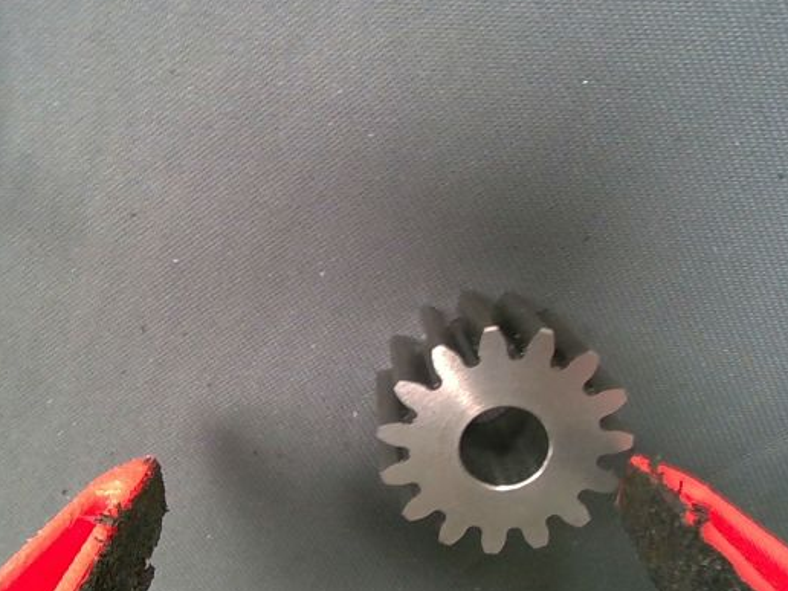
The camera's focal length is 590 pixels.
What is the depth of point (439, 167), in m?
0.109
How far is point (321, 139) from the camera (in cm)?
10.9
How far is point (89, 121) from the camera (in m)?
0.109
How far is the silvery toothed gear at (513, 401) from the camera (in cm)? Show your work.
Actual span ~ 4.1 cm
Endpoints: (429, 515), (565, 333)
Span in the image = sqrt((565 - 429)**2 + (515 - 333)**2) = 227 px
Depth = focal length * actual span / span in the image = 590 * 4.1 / 227 = 10.7 cm
